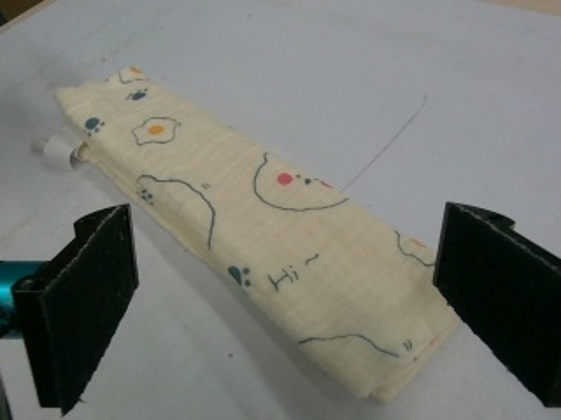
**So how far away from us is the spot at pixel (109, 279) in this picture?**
8.3 centimetres

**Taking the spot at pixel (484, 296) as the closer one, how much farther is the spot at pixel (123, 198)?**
15.3 centimetres

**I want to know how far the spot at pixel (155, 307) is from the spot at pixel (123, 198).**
8.4 centimetres

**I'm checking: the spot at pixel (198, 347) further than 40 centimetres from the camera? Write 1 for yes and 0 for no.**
0

